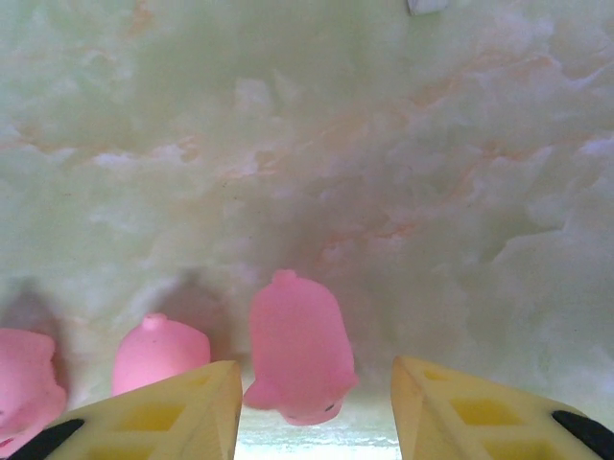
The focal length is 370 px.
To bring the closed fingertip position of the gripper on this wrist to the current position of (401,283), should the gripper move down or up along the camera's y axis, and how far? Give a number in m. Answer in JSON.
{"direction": "up", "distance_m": 0.018}

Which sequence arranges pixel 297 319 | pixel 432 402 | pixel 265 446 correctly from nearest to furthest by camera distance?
pixel 432 402, pixel 297 319, pixel 265 446

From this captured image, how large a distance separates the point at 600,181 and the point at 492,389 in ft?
0.320

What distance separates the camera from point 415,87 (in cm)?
13.5

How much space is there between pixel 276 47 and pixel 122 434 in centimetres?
13.2

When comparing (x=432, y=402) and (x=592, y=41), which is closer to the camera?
(x=432, y=402)

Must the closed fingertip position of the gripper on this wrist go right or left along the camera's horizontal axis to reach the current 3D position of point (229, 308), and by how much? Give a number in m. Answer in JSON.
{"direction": "left", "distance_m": 0.030}

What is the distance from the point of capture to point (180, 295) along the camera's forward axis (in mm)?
136

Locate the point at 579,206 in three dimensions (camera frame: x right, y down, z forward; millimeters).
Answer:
(93, -8, 127)

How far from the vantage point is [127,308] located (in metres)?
0.137

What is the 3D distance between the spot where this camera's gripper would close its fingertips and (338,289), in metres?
0.042

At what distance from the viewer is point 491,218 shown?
129 mm

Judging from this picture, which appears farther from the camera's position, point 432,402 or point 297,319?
point 297,319

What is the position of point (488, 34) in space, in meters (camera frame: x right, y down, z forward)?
(0.065, -0.071, 0.134)

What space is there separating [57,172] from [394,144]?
12.9 cm

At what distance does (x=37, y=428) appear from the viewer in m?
0.120

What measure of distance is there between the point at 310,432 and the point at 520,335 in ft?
0.259

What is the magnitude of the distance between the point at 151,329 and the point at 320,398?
0.180 feet

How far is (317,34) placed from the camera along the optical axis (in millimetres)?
139

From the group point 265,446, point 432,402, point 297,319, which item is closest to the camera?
point 432,402

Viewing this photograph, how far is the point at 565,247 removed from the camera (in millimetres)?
126

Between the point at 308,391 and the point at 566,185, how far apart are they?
0.362 ft

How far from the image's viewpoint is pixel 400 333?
12.8cm

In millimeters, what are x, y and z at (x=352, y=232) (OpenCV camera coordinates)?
(15, 1, 132)

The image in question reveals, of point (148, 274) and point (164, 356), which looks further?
point (148, 274)

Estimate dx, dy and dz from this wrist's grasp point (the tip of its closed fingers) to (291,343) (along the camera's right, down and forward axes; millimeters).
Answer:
(-7, -4, 13)

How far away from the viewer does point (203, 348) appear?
12.1cm
